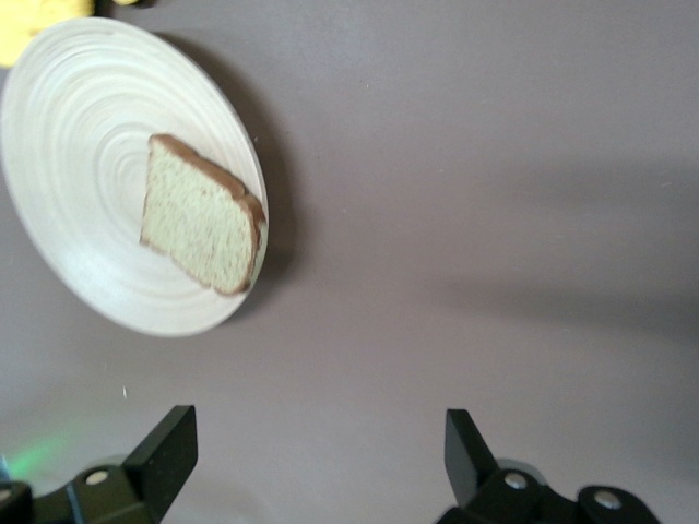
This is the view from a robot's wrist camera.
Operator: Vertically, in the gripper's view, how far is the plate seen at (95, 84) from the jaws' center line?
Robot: 0.197 metres up
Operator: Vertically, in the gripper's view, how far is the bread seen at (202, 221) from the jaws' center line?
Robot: 0.073 metres up
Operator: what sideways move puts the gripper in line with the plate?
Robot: 0.222 metres left
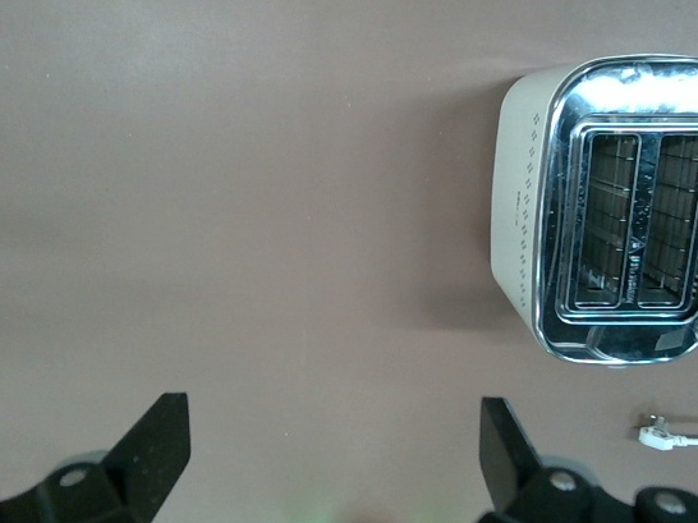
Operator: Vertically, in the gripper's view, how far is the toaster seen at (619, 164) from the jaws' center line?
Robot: 0.083 metres up
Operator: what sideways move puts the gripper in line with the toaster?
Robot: 0.213 metres right
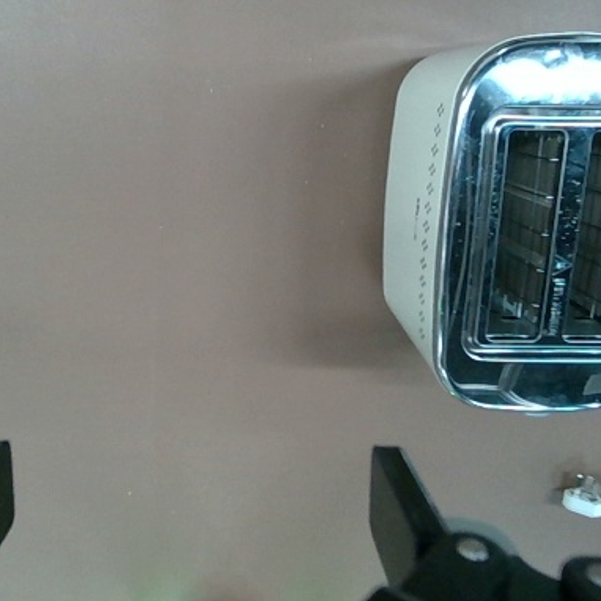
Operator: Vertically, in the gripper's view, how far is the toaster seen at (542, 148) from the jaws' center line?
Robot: 0.090 metres up
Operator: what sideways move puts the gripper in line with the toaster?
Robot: 0.212 metres right
